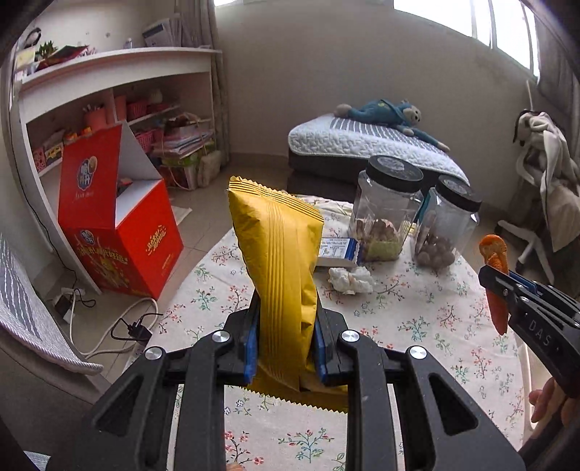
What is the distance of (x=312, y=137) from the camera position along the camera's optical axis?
60.1 centimetres

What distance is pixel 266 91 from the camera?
1.010 m

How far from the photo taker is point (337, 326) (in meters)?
0.088

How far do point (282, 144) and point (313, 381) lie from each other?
1268 millimetres

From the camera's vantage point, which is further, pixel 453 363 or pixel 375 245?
pixel 375 245

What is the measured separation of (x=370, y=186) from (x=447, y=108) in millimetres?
1050

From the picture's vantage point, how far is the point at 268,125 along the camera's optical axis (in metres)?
1.136

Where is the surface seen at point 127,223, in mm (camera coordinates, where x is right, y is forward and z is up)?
(-385, 446, 41)

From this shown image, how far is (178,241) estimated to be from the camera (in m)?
0.723

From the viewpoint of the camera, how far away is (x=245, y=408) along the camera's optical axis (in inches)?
7.61

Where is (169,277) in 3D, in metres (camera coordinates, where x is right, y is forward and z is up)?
(-0.384, 0.659, -0.124)

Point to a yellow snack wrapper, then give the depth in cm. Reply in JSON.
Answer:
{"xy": [279, 254], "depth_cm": 9.1}

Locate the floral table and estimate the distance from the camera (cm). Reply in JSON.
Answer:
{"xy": [416, 326], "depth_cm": 27.1}

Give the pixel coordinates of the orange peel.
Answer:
(494, 254)

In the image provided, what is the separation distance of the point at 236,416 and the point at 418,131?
93.3 cm

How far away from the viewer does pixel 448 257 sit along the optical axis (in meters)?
0.333

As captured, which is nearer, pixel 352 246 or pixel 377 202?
pixel 377 202

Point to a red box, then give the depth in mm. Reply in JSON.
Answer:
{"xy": [120, 232], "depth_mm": 417}

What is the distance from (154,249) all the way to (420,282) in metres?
0.667

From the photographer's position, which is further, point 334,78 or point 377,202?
point 334,78

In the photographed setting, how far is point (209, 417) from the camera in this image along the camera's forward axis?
4.2 centimetres
